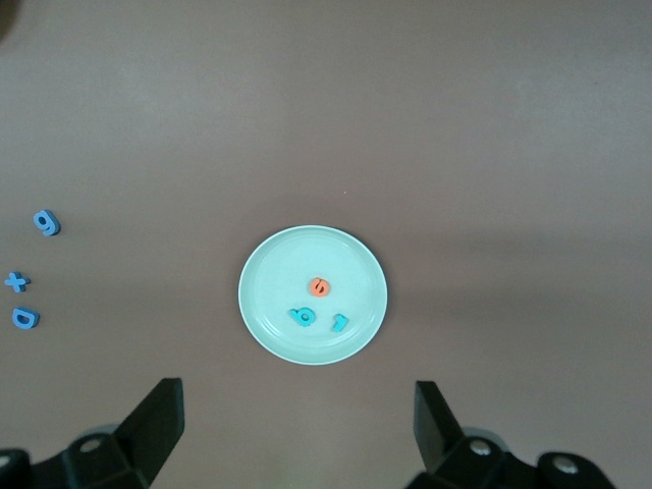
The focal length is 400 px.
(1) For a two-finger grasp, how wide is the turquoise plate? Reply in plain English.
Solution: From the image, the width of the turquoise plate is estimated at 197 millimetres.
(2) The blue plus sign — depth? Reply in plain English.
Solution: Relative to the camera, the blue plus sign sits at a depth of 553 millimetres.
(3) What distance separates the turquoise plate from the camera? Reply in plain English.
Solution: Seen from the camera, the turquoise plate lies at a depth of 546 millimetres.
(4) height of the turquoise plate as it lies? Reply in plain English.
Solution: In this pose, the height of the turquoise plate is 20 millimetres.
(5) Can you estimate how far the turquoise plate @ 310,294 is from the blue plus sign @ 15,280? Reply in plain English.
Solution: As the crow flies, the blue plus sign @ 15,280 to the turquoise plate @ 310,294 is 418 millimetres.
